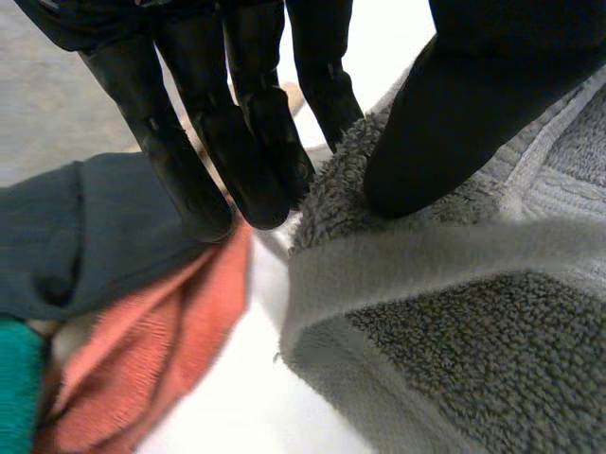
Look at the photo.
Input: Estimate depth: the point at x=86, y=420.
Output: 197 millimetres
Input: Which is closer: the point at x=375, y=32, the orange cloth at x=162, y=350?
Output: the orange cloth at x=162, y=350
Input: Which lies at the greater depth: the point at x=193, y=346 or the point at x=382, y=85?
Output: the point at x=382, y=85
